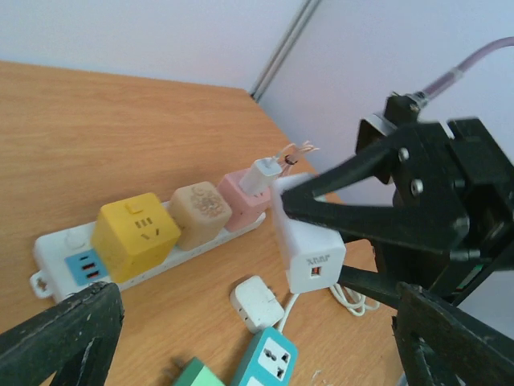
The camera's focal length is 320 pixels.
If an object at the centre and the yellow plug cube at 136,233 were listed from right to left, would the yellow plug cube at 136,233 be listed after or before the centre object? -> after
Suppose a robot drags the yellow plug cube at 136,233 a little to the right. Relative to the image, is that toward the centre or away from the centre? -> toward the centre
